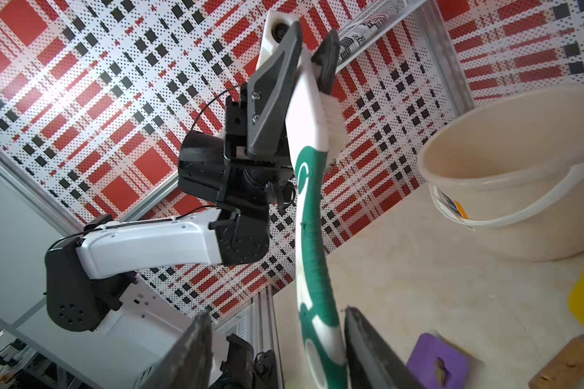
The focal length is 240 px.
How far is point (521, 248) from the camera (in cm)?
34.7
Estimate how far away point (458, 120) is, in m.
0.436
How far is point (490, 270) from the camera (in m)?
0.394
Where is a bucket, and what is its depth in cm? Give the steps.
Position in the image: (519, 235)
Opposite edges: (514, 96), (514, 258)
Size in pixels = 258 - 96 = 162 px
Actual size: about 24.2 cm
Distance = focal length * actual size / size in pixels = 240 * 24.2 / 162 = 35.9 cm
